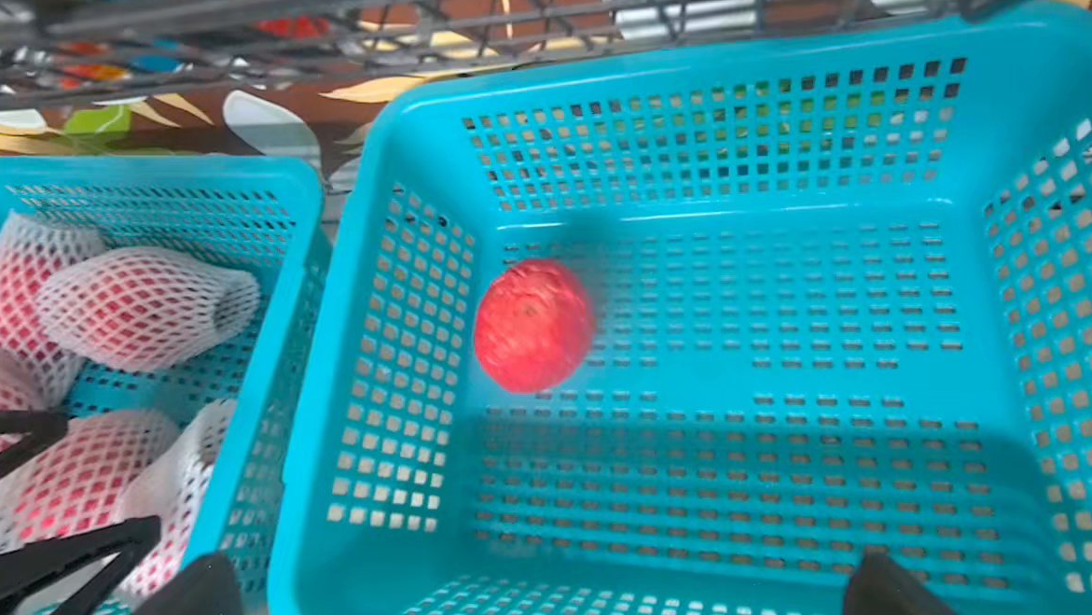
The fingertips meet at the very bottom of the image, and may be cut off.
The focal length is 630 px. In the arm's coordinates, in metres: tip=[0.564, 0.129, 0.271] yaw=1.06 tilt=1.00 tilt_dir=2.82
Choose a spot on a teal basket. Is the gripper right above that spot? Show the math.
Teal basket: at (930, 353)
Spot straight below the gripper: (681, 606)
Gap right in the picture: about 0.132 m
Gap up in the picture: about 0.105 m
Picture right, in the arm's axes = (cos(yaw), sin(yaw)) = (cos(1.06), sin(1.06)) = (0.489, 0.872)
Picture up, in the arm's axes = (-sin(yaw), cos(yaw)) = (-0.872, 0.489)
Move = gap right * picture right + gap up * picture up = 0.132 * (0.489, 0.872) + 0.105 * (-0.872, 0.489) = (-0.027, 0.166) m
New position = tip + move = (0.564, 0.129) + (-0.027, 0.166) = (0.537, 0.295) m
Length of the move = sqrt((-0.027)^2 + 0.166^2) = 0.168 m
Lined up (within 0.02 m)? 0.168 >= 0.02, so no
